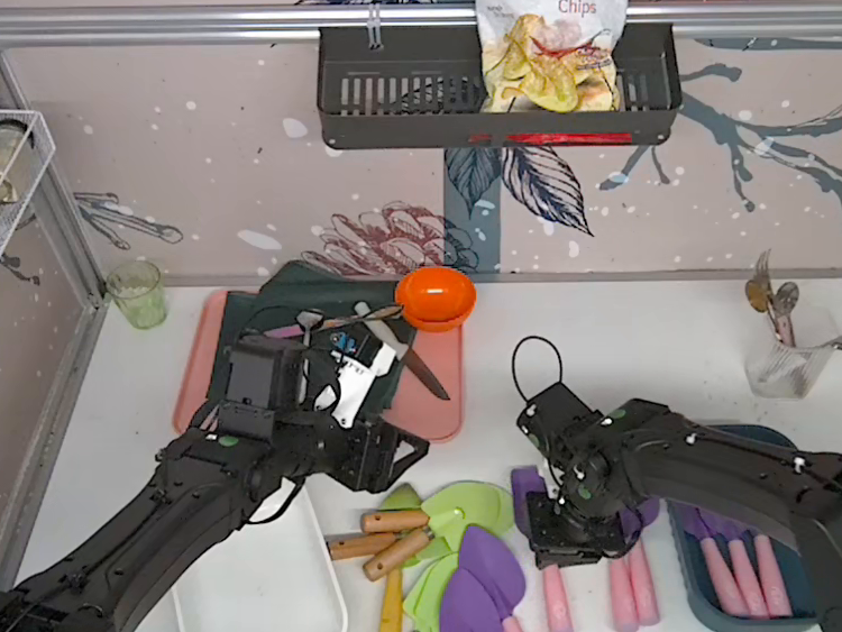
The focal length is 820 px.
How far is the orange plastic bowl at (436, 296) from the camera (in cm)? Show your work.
Opposite edges: (393, 296), (478, 296)
Actual span ≈ 11.9 cm
Span in the image = 478 − 393 = 85 px
Distance = focal length × actual span ÷ span in the image = 820 × 11.9 ÷ 85 = 114.8 cm
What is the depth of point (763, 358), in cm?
105.0
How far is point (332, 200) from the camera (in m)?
1.182
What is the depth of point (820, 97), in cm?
108.1
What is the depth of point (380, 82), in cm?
96.3
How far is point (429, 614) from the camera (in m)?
0.886
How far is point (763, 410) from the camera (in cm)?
107.7
